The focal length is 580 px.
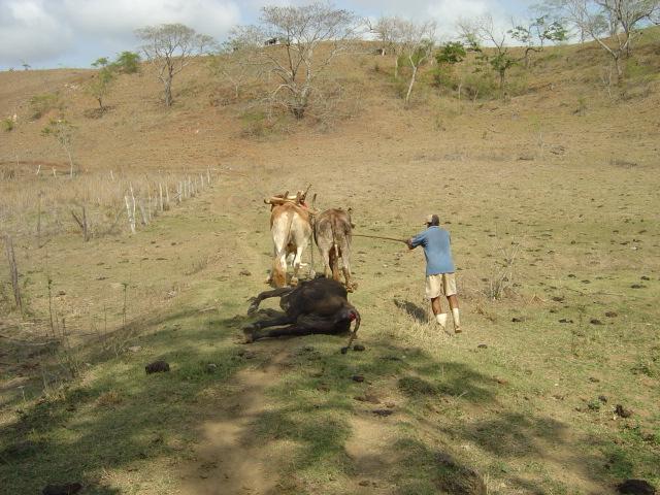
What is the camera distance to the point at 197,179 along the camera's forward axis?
26141mm

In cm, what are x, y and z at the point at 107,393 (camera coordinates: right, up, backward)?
(-203, -133, -533)

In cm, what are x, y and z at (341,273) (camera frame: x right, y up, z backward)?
(22, -48, -1066)

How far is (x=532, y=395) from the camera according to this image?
20.2 ft

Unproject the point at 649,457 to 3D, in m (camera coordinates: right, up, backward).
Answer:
(2.75, -1.81, -5.03)

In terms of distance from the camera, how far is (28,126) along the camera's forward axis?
4991 cm

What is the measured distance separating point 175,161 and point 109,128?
14189mm

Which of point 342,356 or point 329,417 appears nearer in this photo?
point 329,417

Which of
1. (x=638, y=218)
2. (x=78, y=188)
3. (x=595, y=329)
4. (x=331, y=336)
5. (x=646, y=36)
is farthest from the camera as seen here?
(x=646, y=36)

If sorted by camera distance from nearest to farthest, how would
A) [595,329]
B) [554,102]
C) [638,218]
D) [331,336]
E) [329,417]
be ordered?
[329,417] → [331,336] → [595,329] → [638,218] → [554,102]

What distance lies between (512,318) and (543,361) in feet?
6.04

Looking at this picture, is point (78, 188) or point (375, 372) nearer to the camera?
point (375, 372)

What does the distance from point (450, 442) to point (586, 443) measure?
1367 millimetres

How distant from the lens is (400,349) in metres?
6.94

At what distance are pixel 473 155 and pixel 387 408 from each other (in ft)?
74.5

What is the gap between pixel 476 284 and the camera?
10.8 metres

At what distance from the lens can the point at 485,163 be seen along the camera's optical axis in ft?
78.7

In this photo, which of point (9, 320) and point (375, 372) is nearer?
point (375, 372)

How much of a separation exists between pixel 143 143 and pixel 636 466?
3909 centimetres

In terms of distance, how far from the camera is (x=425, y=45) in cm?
4956

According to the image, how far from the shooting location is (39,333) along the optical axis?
351 inches

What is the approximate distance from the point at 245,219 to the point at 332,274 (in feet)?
30.1

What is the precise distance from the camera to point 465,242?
46.8 ft
